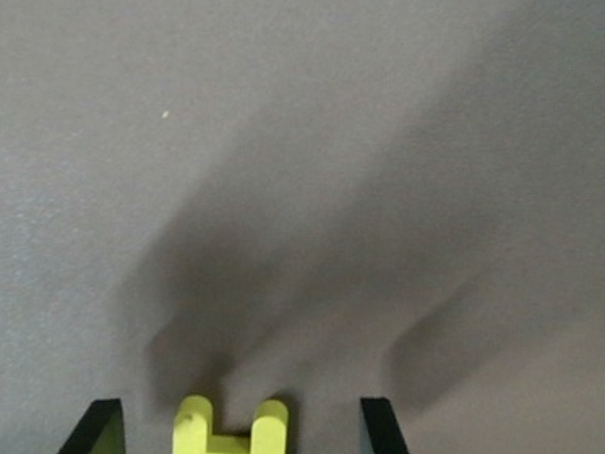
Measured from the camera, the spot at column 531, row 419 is 0.174 m away.
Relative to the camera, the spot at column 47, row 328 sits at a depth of 0.164 m.
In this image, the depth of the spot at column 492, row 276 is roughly 0.162 m.
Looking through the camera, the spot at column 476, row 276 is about 0.162 m away.
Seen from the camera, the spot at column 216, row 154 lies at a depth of 0.153 m.
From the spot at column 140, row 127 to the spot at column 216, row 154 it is 0.020 m.
